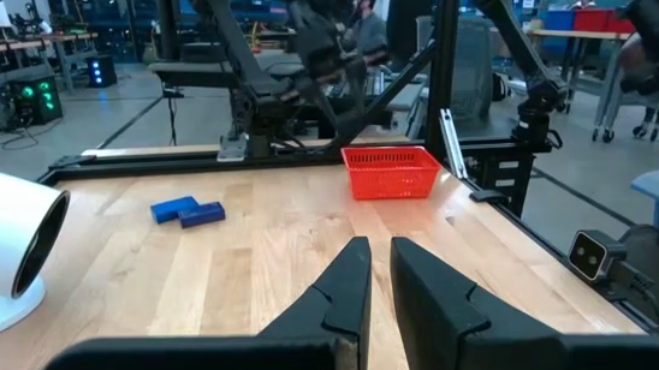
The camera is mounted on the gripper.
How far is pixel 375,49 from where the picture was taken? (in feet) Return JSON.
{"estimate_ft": 1.9}

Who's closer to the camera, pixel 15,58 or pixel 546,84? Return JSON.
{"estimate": "pixel 546,84"}

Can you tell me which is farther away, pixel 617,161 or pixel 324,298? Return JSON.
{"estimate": "pixel 617,161"}

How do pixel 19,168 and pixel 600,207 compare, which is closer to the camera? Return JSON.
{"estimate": "pixel 600,207"}

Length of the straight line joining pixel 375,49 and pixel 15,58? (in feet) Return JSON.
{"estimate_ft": 14.3}

